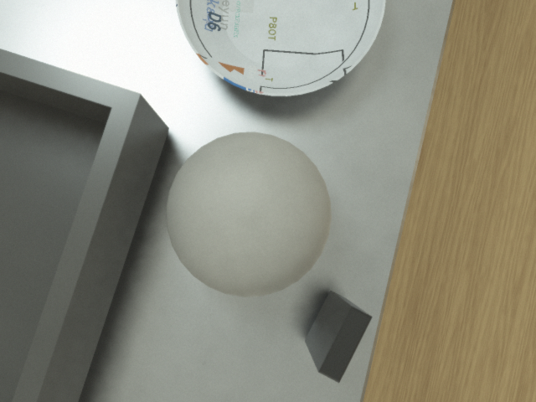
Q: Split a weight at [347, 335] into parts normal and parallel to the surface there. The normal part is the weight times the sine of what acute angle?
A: 90 degrees
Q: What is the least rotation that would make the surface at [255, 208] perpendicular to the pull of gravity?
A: 8 degrees
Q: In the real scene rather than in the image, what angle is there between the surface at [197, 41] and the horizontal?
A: 59 degrees
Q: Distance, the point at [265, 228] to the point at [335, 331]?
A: 50 mm
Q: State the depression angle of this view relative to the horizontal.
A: 86 degrees
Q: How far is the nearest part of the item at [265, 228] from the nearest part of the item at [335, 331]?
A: 18 mm
